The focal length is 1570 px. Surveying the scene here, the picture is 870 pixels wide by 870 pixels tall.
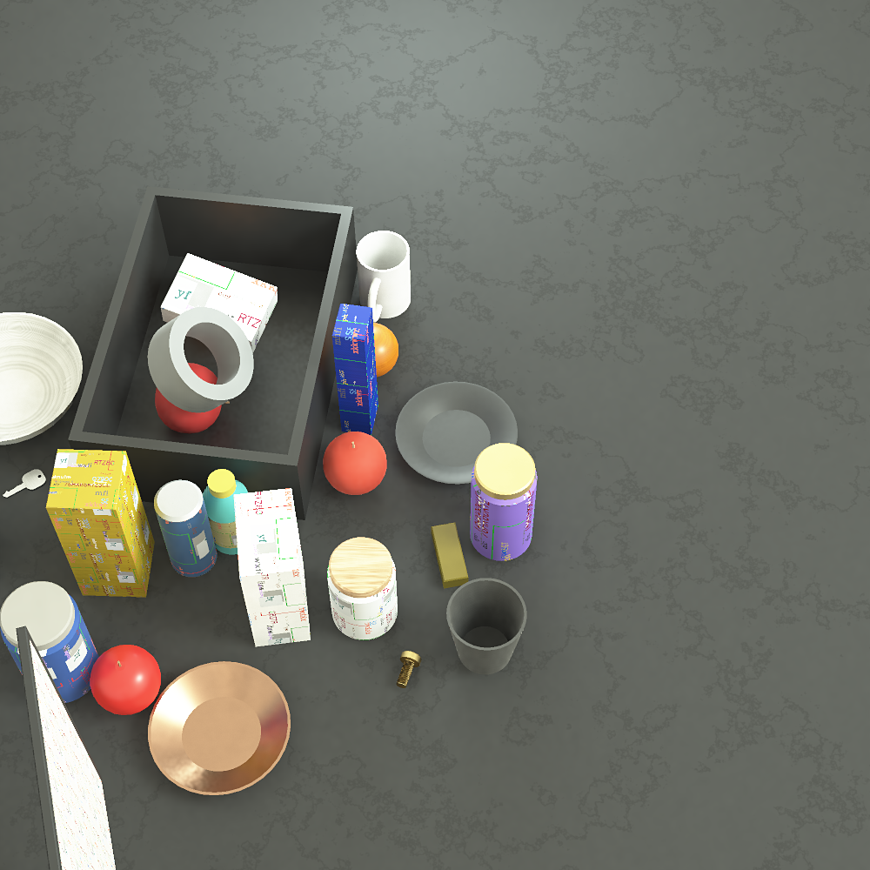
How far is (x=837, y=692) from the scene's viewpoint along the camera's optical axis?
5.632 ft

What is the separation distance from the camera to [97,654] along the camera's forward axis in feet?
5.64

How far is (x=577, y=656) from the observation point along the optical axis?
1742mm

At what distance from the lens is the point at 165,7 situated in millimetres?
2314

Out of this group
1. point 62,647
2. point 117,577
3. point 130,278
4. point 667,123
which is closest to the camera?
point 62,647

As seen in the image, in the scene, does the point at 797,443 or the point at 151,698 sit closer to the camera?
the point at 151,698

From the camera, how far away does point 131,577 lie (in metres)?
1.74

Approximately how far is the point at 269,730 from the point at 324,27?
1091 mm

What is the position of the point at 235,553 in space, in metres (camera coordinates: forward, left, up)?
(1.813, 0.230, -0.137)

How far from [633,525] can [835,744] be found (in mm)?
335

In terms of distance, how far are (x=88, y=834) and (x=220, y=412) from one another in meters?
0.69

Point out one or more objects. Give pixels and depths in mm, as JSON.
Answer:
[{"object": "bottle", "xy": [223, 509], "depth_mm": 1738}]

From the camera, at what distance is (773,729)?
1.69 metres

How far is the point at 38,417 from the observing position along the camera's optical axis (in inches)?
75.33

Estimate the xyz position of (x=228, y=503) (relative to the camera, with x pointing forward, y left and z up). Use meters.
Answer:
(1.736, 0.228, -0.075)

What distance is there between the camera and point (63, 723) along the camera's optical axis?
1.34 meters

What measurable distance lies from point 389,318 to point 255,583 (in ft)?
1.62

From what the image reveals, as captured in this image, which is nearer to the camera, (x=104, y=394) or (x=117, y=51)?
(x=104, y=394)
